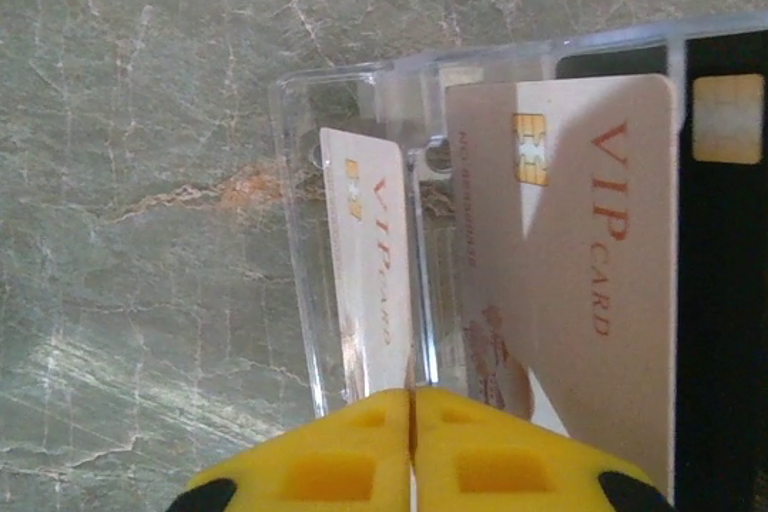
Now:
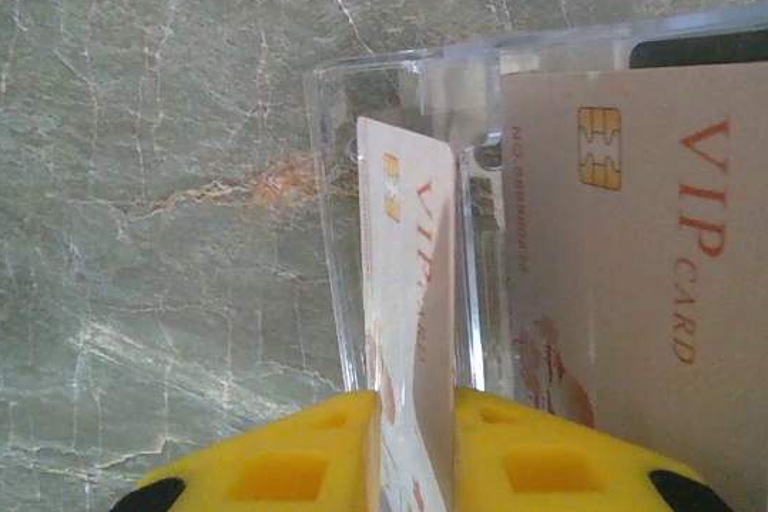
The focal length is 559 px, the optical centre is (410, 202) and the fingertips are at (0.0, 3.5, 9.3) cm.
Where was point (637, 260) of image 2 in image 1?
[562, 247]
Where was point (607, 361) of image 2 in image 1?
[541, 340]
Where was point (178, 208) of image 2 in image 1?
[150, 212]
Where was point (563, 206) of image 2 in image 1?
[501, 202]
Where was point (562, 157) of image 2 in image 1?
[500, 158]
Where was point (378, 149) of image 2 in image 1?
[340, 155]
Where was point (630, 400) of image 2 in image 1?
[561, 374]
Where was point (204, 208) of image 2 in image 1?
[174, 212]
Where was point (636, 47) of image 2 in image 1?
[560, 61]
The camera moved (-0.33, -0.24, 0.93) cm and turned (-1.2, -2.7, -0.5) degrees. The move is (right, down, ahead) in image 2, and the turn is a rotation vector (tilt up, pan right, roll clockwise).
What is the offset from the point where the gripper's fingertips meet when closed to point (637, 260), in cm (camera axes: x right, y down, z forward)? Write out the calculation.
Same point in image 1: (562, 247)
Lens distortion: small
Without the rotation = (562, 247) rotated by (1.2, 2.7, 0.5) degrees = (590, 237)
Disparity in x = 590 - 637 = -47 px
Pixels from centre = 590 - 410 = 180 px
Depth = (focal length × move right - pixels from centre × move ahead) / disparity = (559 × (-0.33) - 180 × 0.93) / (-47) = (-184.47 - 167.4) / (-47) = -351.87 / (-47) = 7.5 cm
Right of the camera = (x - centre x) × depth / focal length = (637 - 410) × 7.5 / 559 = 3.0 cm
Down from the camera = (y - centre y) × depth / focal length = (260 - 202) × 7.5 / 559 = 0.8 cm
From the fingertips = (right, down, depth) - fingertips = (3.0, 0.8, 7.5) - (0.0, 3.5, 9.3) = (3.0, -2.7, -1.8) cm
If I closed now, would that point be between the fingertips? no
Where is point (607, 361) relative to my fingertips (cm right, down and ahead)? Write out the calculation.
Same point in image 1: (541, 340)
Lens distortion: small
Without the rotation = (541, 340) rotated by (1.2, 2.7, 0.5) degrees = (567, 331)
Disparity in x = 567 - 607 = -40 px
Pixels from centre = 567 - 410 = 157 px
Depth = (focal length × move right - pixels from centre × move ahead) / disparity = (559 × (-0.33) - 157 × 0.93) / (-40) = (-184.47 - 146.01) / (-40) = -330.48 / (-40) = 8.3 cm
Right of the camera = (x - centre x) × depth / focal length = (607 - 410) × 8.3 / 559 = 2.9 cm
Down from the camera = (y - centre y) × depth / focal length = (361 - 202) × 8.3 / 559 = 2.4 cm
From the fingertips = (right, down, depth) - fingertips = (2.9, 2.4, 8.3) - (0.0, 3.5, 9.3) = (2.9, -1.1, -1.0) cm
If I closed now, would that point be between the fingertips? maybe
